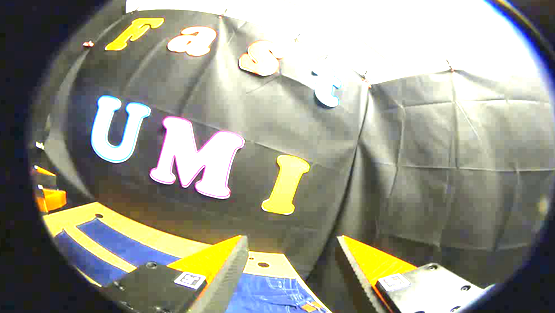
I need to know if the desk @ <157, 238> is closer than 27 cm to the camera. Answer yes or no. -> no
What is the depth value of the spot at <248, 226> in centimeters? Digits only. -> 73.3
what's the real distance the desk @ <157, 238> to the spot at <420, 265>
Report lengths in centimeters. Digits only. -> 112.4
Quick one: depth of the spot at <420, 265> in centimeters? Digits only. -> 39.4
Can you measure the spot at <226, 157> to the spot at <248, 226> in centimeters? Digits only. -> 35.8
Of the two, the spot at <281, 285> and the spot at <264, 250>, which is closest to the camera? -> spot at <281, 285>
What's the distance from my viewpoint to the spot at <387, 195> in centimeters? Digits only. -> 68.4
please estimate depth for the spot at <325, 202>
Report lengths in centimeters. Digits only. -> 82.4
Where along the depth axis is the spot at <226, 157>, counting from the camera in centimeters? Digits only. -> 68.0
